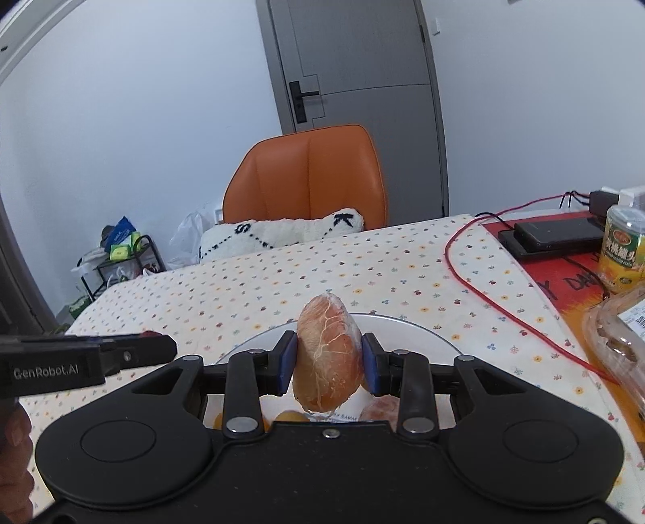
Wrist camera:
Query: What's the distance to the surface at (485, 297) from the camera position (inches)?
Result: 10.8 inches
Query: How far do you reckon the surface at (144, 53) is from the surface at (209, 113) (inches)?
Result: 24.5 inches
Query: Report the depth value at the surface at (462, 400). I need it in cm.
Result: 7.3 centimeters
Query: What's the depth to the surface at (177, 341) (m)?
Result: 0.316 meters
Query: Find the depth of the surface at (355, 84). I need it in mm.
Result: 1375 millimeters
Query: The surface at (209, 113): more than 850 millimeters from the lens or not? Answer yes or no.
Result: yes
